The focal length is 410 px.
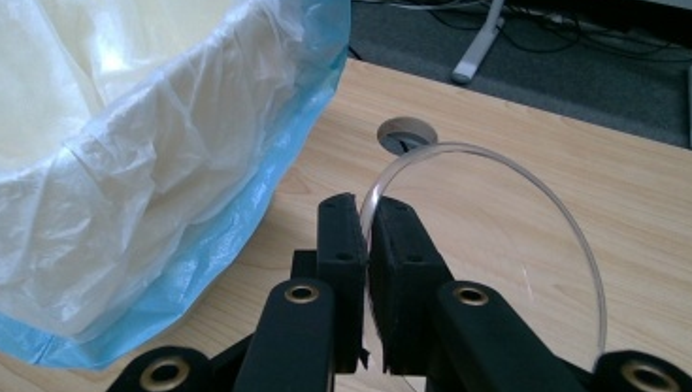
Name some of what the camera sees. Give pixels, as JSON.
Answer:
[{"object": "thin clear round lid", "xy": [494, 249]}]

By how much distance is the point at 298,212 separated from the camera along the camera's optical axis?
11.31 inches

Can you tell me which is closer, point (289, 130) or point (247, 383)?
point (247, 383)

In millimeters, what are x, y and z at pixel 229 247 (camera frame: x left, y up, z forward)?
(54, -24, 186)

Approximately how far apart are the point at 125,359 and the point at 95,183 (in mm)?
139

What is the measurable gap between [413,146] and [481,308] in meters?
0.30

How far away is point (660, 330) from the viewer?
0.794 feet

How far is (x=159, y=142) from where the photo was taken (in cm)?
14.4

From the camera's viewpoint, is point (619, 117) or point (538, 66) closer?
point (619, 117)

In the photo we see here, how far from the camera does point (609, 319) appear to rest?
0.804 feet

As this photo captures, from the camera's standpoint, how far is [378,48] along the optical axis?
1.61 m

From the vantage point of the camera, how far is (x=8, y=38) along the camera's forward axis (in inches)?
8.52

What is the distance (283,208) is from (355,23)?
1.61 metres

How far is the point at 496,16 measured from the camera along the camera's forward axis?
158.4 cm

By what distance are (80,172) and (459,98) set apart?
1.066 ft

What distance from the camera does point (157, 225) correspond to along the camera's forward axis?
159 mm

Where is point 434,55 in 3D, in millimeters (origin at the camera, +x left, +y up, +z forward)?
(-336, 536, 1586)

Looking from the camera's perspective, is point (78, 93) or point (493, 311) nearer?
point (493, 311)
